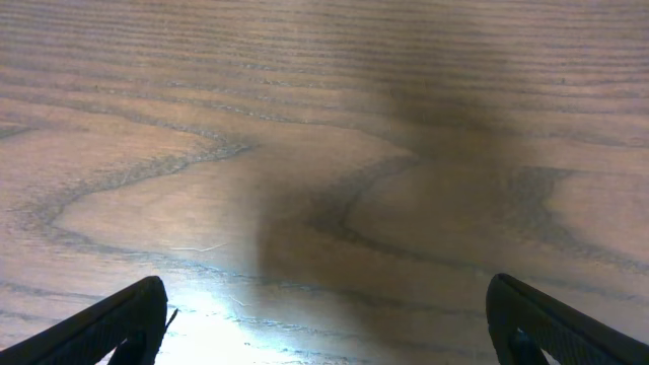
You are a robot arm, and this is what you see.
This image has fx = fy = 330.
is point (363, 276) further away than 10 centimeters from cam Yes.
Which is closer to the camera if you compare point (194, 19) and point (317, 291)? The closer one is point (317, 291).
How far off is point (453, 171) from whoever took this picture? Around 16 centimeters.
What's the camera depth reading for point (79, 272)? 15 centimeters.
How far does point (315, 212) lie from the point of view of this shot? About 16 centimeters.
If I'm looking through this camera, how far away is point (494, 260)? About 16 centimeters from the camera.
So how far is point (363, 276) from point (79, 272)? ~13 centimeters
